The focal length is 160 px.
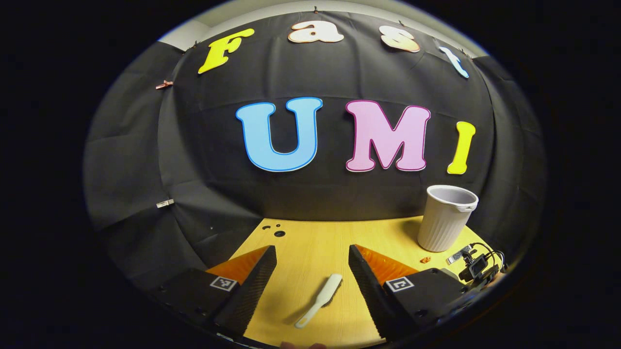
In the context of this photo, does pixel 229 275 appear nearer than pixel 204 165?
Yes

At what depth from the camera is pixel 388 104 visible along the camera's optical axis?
1.428 feet

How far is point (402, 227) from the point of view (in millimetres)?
566

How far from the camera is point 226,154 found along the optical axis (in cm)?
56.4

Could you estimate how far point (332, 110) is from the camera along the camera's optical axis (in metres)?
0.472

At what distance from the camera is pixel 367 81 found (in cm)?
41.2

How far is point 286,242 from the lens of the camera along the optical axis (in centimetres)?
55.2

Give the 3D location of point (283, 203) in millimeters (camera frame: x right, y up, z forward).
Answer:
(-114, -128, 645)

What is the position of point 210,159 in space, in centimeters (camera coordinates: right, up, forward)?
(-43.6, 8.8, 57.6)

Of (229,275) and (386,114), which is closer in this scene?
(229,275)

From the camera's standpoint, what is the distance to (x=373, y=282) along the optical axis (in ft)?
0.243

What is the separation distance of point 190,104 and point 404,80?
2.911ft

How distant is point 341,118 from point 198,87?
647 mm

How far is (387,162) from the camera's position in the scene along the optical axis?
513mm

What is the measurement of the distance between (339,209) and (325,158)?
25.0 centimetres

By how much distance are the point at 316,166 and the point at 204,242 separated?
0.748 m

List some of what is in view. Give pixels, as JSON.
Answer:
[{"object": "broom", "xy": [320, 298]}]

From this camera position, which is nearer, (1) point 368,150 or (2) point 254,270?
(2) point 254,270
